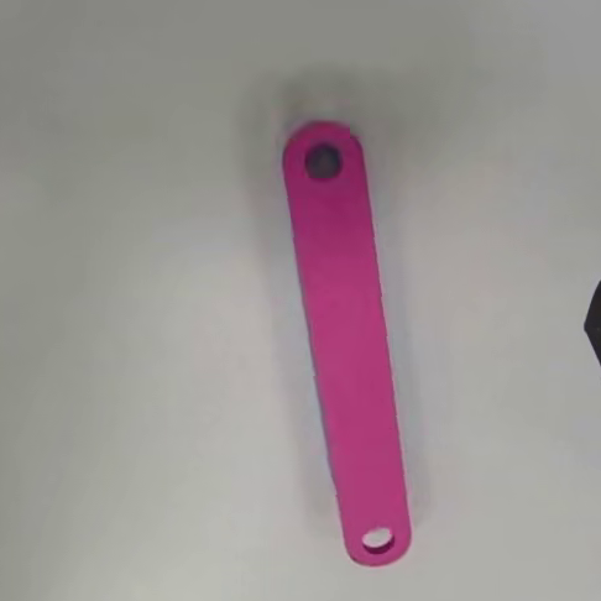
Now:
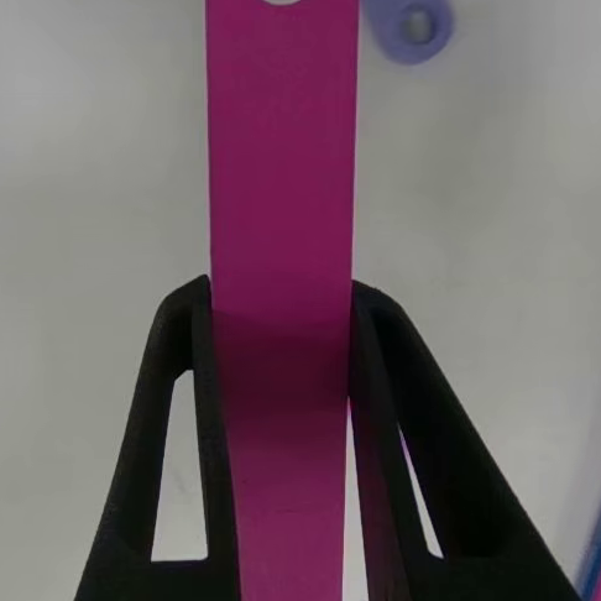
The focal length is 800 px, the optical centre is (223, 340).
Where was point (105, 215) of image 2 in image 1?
[363, 76]
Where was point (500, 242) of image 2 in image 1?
out of view
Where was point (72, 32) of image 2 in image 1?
out of view
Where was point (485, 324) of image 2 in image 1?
out of view
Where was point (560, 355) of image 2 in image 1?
out of view
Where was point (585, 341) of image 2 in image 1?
out of view
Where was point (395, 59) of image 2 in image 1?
out of view
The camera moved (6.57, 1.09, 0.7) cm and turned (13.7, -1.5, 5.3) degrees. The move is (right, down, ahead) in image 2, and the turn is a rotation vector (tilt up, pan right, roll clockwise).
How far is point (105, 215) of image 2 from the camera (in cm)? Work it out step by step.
Same point in image 1: (363, 76)
Lens distortion: small
Corrected for the turn = (363, 76) rotated by (-13.7, 1.5, -5.3) degrees = (362, 263)
Parallax in x = 362 - 105 = 257 px
Pixels from centre = 362 - 223 = 139 px
Depth = (focal length * move right - pixels from centre * move ahead) / parallax = (800 * 6.57 - 139 * 0.7) / 257 = (5256 - 97.3) / 257 = 5158.7 / 257 = 20.1 cm
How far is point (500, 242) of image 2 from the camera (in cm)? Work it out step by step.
Same point in image 1: out of view, so can't triangulate
Estimated depth: about 20.8 cm
